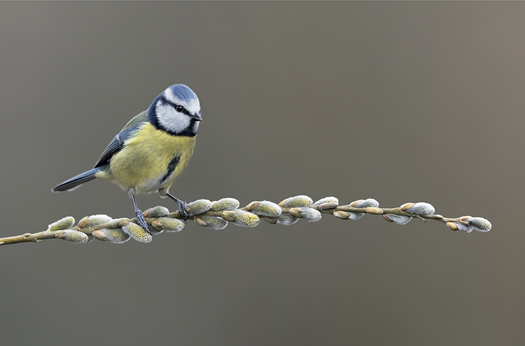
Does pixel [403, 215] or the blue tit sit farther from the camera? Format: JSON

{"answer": "blue tit"}

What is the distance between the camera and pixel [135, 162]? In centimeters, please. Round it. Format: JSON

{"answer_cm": 32}

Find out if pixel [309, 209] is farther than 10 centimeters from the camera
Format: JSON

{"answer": true}

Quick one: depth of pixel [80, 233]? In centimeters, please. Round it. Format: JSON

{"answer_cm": 22}

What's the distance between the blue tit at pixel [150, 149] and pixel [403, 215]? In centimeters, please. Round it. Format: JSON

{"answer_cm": 17}

